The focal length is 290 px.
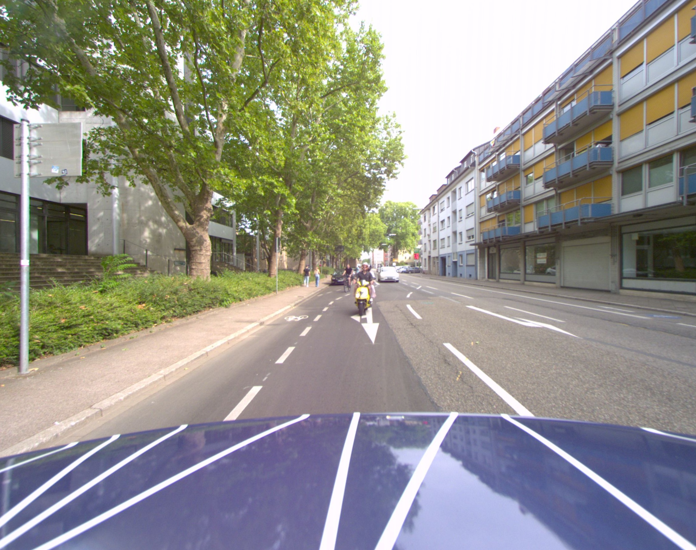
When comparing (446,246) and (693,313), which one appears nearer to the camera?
(693,313)

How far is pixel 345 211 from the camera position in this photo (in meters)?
38.4

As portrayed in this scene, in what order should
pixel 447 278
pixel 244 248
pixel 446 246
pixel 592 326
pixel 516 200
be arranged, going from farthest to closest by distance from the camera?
pixel 244 248
pixel 446 246
pixel 447 278
pixel 516 200
pixel 592 326

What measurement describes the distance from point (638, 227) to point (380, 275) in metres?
19.5

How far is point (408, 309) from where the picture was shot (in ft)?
36.1

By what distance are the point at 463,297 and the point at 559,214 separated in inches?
298

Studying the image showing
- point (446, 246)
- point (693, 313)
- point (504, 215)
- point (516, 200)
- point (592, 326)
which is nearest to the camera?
point (592, 326)

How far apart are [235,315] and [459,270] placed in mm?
31699

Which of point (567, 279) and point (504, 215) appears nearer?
point (567, 279)

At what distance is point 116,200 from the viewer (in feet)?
55.0

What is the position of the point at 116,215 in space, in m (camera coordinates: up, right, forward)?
(3.37, -13.10, 16.78)

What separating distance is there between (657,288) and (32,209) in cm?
3192

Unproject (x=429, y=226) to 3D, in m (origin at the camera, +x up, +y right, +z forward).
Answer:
(8.98, 15.10, 52.52)

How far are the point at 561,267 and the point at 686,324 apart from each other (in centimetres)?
1048

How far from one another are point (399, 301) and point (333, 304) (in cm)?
309

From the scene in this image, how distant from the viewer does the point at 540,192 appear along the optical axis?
19.6 m

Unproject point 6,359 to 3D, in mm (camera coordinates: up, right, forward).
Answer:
(-1180, -4768, 4231)

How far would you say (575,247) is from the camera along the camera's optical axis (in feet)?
53.9

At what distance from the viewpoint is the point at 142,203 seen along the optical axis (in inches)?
704

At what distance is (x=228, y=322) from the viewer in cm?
881

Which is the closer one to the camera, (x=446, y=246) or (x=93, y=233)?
(x=93, y=233)

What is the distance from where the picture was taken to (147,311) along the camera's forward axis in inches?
277

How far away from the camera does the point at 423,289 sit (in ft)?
64.9
